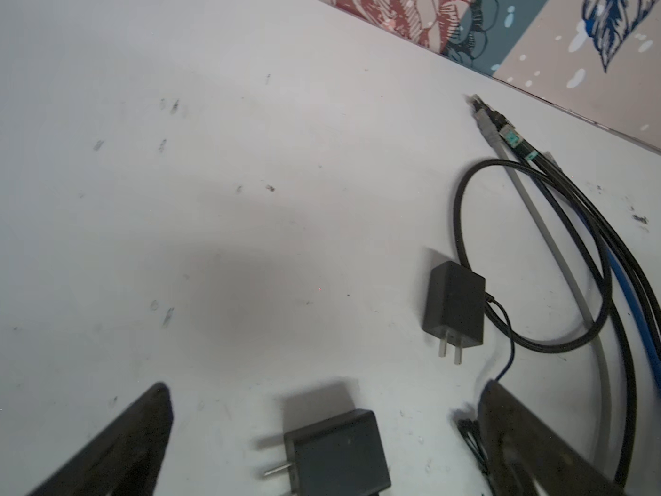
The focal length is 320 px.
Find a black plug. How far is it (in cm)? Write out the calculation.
Position in the image: (455, 304)
Edge pixels: (426, 308), (483, 317)
Size in pixels = √((483 − 426)² + (317 − 308)²) = 58 px
Physical size ≈ 4.0 cm
Distance from the camera = focal length × physical size / size in pixels = 320 × 4.0 / 58 = 22.1 cm
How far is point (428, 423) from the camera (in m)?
0.21
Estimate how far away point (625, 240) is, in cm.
36.9
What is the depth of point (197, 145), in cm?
24.6
